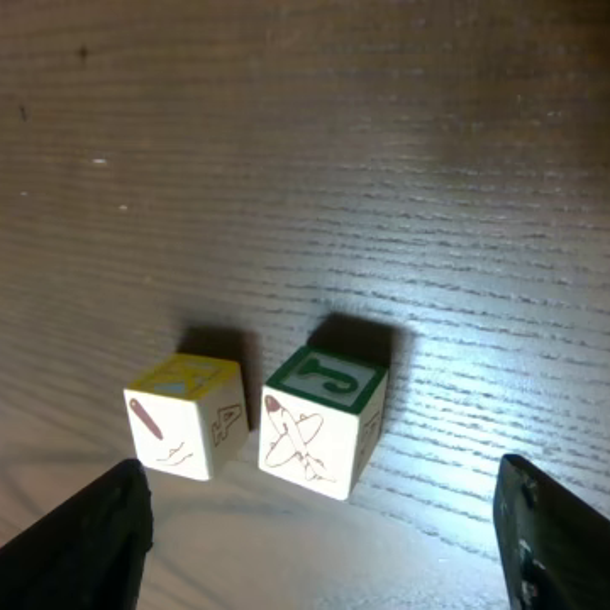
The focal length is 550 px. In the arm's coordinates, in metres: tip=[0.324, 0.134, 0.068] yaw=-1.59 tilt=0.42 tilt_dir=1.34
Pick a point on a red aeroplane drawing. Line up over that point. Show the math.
Red aeroplane drawing: at (300, 429)
Spot straight below the gripper: (419, 339)
Error right in the picture: about -0.026 m
Error up in the picture: about -0.020 m
Picture right, in the arm's axes = (cos(yaw), sin(yaw)) = (cos(-1.59), sin(-1.59)) = (-0.019, -1.000)
Picture up, in the arm's axes = (-sin(yaw), cos(yaw)) = (1.000, -0.019)
Move = error right * picture right + error up * picture up = -0.026 * (-0.019, -1.000) + (-0.020) * (1.000, -0.019) = (-0.020, 0.026) m
Target = tip + move = (0.324, 0.134) + (-0.020, 0.026) = (0.304, 0.160) m
Length of the move = sqrt((-0.020)^2 + 0.026^2) = 0.033 m
Lined up already (within 0.02 m)? 0.033 >= 0.02, so no
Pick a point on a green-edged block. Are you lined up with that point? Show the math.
Green-edged block: at (326, 378)
Spot straight below the gripper: (419, 339)
Error right in the picture: about -0.024 m
Error up in the picture: about -0.010 m
Picture right, in the arm's axes = (cos(yaw), sin(yaw)) = (cos(-1.59), sin(-1.59)) = (-0.019, -1.000)
Picture up, in the arm's axes = (-sin(yaw), cos(yaw)) = (1.000, -0.019)
Move = error right * picture right + error up * picture up = -0.024 * (-0.019, -1.000) + (-0.010) * (1.000, -0.019) = (-0.010, 0.024) m
Target = tip + move = (0.324, 0.134) + (-0.010, 0.024) = (0.314, 0.158) m
Length of the move = sqrt((-0.010)^2 + 0.024^2) = 0.026 m
Lined up (within 0.02 m)? 0.026 >= 0.02, so no
